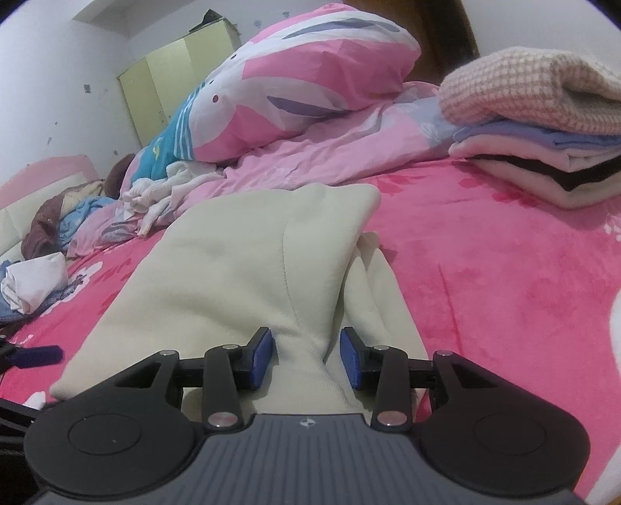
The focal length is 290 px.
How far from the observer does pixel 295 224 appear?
0.20 metres

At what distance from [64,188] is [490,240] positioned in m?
1.80

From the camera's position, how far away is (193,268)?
182 mm

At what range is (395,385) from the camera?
7.2cm

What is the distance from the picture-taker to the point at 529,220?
23.1cm

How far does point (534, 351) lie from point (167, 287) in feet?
0.74

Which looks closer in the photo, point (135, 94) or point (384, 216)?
point (384, 216)

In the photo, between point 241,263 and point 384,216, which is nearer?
point 241,263

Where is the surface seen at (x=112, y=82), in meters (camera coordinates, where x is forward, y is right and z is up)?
(1.657, -1.638, 1.555)

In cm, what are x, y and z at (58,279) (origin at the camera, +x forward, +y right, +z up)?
(58.1, -68.6, -3.6)

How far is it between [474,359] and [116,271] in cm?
67.0

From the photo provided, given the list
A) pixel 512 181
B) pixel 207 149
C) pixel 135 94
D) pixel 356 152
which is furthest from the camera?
pixel 135 94

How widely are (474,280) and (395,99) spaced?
2.121ft

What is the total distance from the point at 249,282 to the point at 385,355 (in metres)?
0.10

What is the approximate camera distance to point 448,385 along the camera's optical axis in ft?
0.22

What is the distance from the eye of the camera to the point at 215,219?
22.4cm

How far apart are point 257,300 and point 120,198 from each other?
1357 mm

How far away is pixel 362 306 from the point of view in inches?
5.76

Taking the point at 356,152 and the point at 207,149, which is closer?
the point at 356,152

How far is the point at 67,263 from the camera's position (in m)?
0.88

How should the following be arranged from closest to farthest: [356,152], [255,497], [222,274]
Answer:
1. [255,497]
2. [222,274]
3. [356,152]

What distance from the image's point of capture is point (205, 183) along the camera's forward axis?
0.70m

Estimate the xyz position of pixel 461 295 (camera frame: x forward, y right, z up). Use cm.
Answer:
(18.2, 10.7, -2.0)
